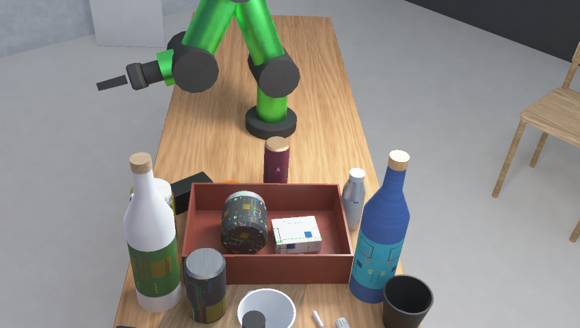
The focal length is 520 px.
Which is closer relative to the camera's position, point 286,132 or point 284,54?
point 284,54

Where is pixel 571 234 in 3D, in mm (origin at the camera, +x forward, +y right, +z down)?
(2286, 1227, 309)

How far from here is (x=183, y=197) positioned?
1074 millimetres

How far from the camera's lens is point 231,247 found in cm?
98.7

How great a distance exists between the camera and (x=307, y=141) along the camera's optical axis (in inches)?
52.47

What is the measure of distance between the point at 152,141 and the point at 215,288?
1.99 meters

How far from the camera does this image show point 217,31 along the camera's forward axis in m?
1.13

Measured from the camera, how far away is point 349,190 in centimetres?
102.4

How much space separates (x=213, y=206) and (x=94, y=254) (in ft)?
3.90

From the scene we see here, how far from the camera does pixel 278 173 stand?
3.621ft

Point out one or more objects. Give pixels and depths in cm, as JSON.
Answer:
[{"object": "jar", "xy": [244, 223], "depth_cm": 95.5}, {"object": "bottle", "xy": [152, 240], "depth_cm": 79.4}, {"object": "cup", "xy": [405, 300], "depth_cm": 91.4}]

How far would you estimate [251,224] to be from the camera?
957 mm

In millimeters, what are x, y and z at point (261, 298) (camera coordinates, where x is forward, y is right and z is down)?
(836, -45, 215)

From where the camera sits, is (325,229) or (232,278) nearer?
(232,278)

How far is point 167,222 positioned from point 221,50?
1032 millimetres

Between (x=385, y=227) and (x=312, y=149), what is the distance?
50.8cm

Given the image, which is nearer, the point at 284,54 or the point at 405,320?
the point at 405,320

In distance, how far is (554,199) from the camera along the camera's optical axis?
2516 millimetres
